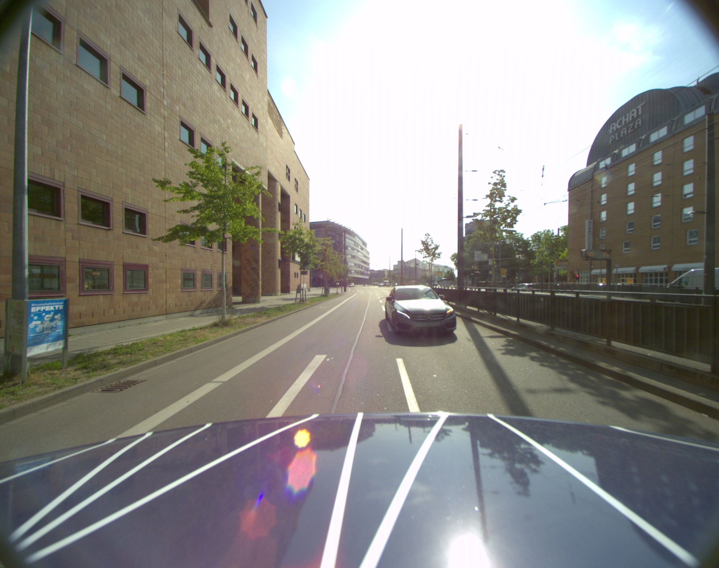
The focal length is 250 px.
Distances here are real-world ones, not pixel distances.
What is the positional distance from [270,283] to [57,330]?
2374 centimetres

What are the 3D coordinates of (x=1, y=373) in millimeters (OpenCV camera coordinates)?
(-5734, 1379, 4025)

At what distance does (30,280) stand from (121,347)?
2774 mm

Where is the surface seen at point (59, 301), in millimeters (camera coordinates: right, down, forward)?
(-7962, 386, 6672)

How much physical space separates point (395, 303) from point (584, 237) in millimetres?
53502

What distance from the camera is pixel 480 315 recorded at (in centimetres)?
986

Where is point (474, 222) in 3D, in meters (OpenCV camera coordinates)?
(4.79, -2.71, 10.66)

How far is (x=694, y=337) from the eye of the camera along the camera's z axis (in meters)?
3.23

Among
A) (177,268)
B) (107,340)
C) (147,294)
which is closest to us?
(107,340)

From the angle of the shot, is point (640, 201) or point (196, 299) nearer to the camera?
point (196, 299)

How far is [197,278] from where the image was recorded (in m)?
11.7

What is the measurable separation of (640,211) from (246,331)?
5158cm

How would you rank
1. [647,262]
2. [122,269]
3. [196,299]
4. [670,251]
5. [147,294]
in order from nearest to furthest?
[122,269] < [147,294] < [196,299] < [670,251] < [647,262]

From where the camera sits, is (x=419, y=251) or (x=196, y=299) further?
(x=419, y=251)

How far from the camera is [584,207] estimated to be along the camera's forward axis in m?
44.9

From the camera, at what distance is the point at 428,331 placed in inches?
330

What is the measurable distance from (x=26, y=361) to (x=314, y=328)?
674 centimetres

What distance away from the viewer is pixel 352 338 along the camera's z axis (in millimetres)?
7823

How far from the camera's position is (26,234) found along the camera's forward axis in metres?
6.07

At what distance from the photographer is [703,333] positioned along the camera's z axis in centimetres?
317

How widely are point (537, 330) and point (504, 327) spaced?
120 centimetres

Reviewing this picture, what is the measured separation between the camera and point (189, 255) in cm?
1121

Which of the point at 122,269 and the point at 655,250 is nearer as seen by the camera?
the point at 122,269
